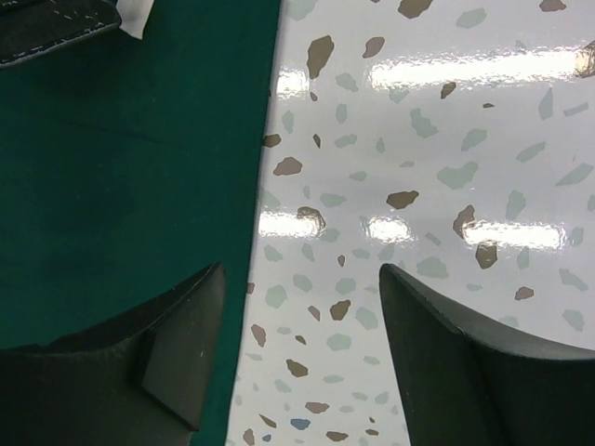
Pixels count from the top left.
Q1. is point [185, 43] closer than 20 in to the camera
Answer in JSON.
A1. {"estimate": true}

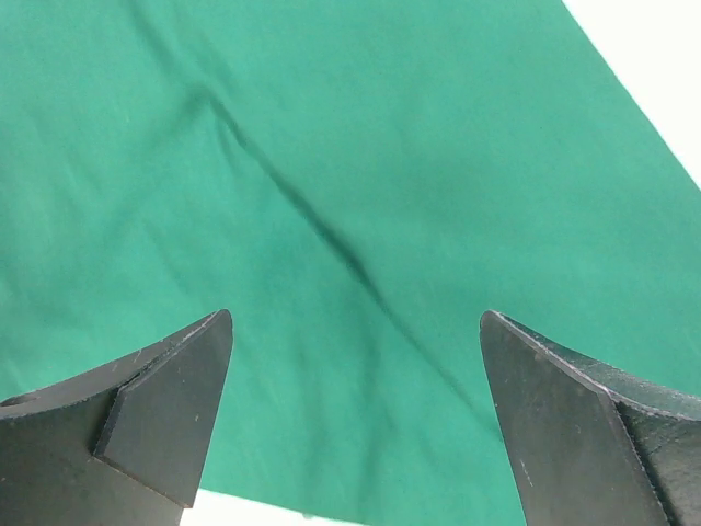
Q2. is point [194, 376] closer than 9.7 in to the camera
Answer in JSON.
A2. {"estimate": true}

